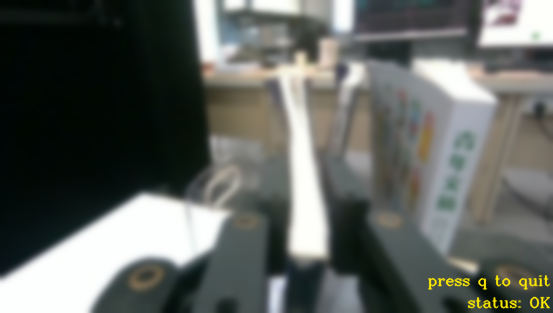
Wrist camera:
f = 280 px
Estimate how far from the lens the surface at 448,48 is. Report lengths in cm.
176 cm.
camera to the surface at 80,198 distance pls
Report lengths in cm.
127 cm.
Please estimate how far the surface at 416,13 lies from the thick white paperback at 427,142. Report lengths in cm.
176 cm.
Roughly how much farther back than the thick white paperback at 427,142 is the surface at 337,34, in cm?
370 cm.
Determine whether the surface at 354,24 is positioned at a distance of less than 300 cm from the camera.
Yes.
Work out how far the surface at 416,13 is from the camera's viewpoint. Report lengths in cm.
157 cm.
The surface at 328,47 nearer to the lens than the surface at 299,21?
Yes.
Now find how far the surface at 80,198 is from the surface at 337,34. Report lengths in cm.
363 cm.
